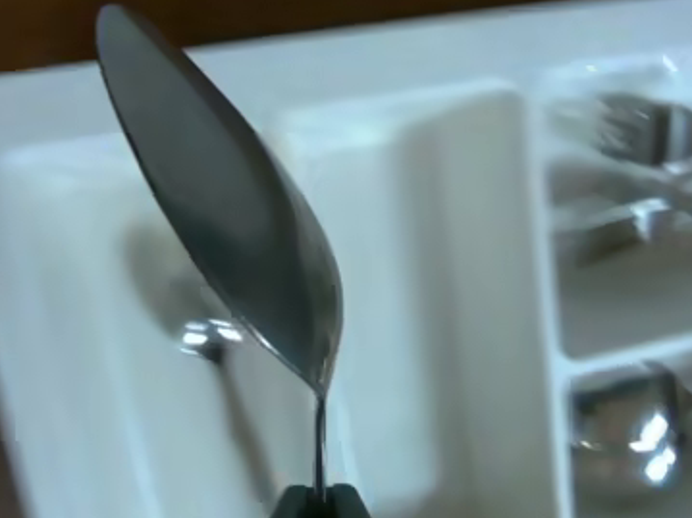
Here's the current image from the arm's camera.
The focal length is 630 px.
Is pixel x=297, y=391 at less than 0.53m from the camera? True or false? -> True
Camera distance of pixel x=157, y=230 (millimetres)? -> Approximately 227mm
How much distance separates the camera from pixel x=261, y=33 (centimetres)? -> Approximately 22.9cm
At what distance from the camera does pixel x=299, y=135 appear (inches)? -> Approximately 8.8in
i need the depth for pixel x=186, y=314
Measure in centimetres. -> Approximately 23.3cm
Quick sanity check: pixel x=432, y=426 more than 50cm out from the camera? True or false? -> False
